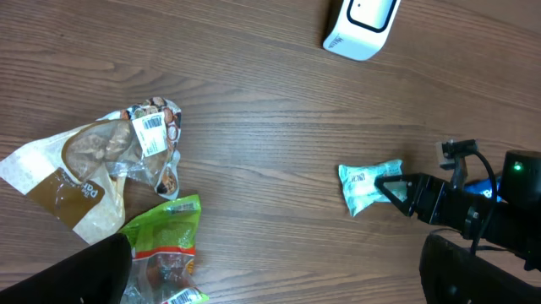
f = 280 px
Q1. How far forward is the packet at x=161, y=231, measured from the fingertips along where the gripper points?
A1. 21.5 cm or so.

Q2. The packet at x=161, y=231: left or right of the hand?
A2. That's left.

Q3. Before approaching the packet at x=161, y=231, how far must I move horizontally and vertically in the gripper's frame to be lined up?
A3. It's 15.0 cm to the left and 18.7 cm down.

